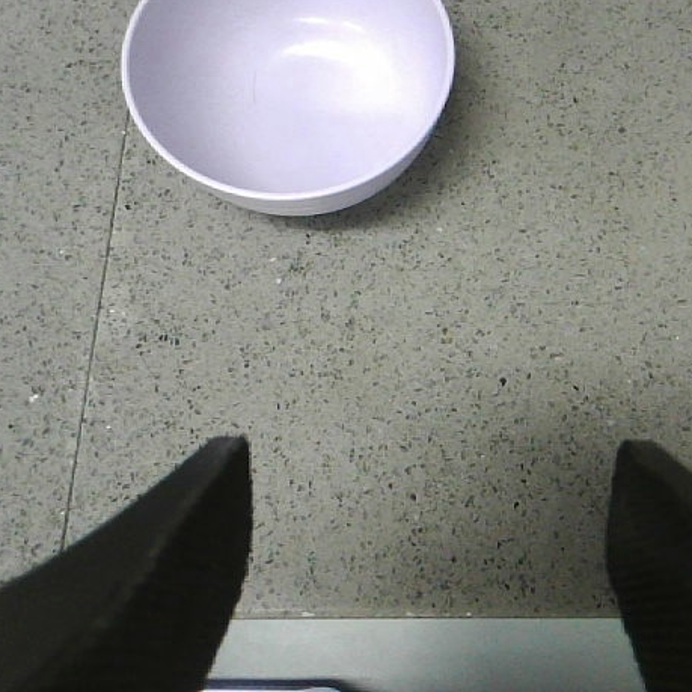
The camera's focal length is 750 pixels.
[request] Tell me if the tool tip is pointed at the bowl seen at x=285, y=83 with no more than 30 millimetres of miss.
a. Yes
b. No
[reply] b
